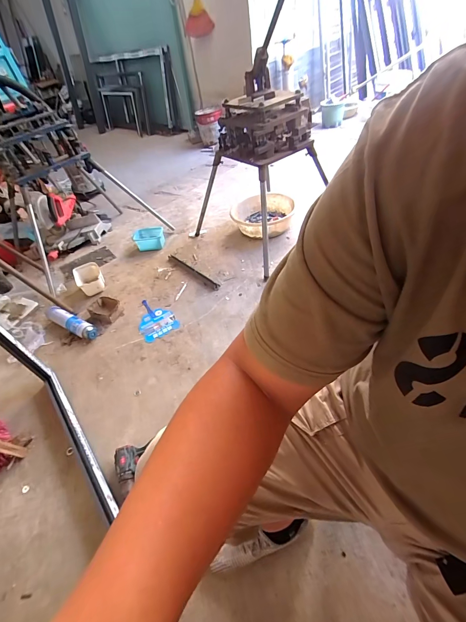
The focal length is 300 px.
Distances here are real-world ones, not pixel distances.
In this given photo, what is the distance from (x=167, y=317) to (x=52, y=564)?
0.859 metres

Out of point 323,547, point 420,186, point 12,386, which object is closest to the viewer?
point 420,186

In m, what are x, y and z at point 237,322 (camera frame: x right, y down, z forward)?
(0.020, 0.047, 1.281)

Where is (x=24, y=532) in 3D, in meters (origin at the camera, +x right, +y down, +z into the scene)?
(-0.586, 0.623, 0.834)

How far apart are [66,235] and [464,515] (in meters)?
2.167

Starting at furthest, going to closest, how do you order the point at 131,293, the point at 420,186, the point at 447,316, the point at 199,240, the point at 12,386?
the point at 199,240 > the point at 131,293 > the point at 12,386 > the point at 447,316 > the point at 420,186

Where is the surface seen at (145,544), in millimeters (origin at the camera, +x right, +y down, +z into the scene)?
(-56, 148, 188)

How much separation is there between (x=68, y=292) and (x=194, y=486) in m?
1.589

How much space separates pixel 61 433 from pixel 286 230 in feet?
4.642

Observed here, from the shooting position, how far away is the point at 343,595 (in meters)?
0.662

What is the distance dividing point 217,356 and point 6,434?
0.762m

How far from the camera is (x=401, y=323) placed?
232 mm

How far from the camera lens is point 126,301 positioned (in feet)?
4.781

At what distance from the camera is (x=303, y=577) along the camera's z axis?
68.3cm

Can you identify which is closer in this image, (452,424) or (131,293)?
(452,424)

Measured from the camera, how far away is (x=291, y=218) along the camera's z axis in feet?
5.244

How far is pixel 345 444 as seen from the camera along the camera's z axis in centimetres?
43.2

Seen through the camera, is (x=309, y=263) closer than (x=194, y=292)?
Yes

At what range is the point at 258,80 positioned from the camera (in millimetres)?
1286

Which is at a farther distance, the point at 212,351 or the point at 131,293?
the point at 131,293

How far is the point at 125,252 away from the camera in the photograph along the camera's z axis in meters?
1.785

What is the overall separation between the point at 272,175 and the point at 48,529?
6.013 feet

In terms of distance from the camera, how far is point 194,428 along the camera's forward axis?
24.8 centimetres
